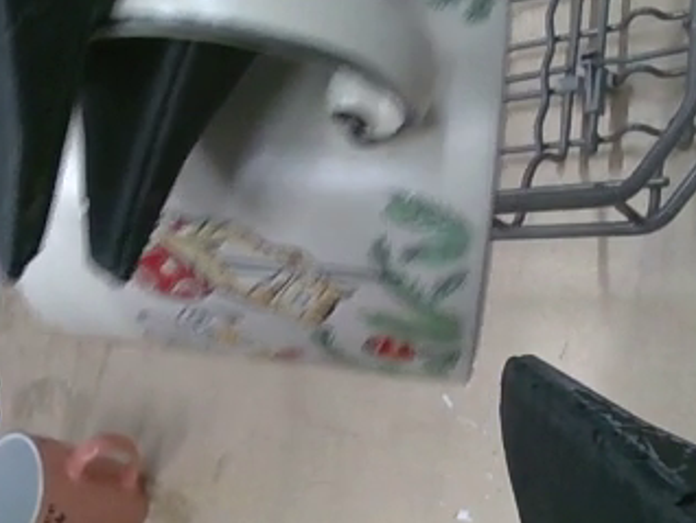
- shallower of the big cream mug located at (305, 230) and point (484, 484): The big cream mug located at (305, 230).
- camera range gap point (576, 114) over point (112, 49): 0.27 meters.
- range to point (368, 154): 0.17 meters.
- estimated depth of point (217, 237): 0.17 meters.
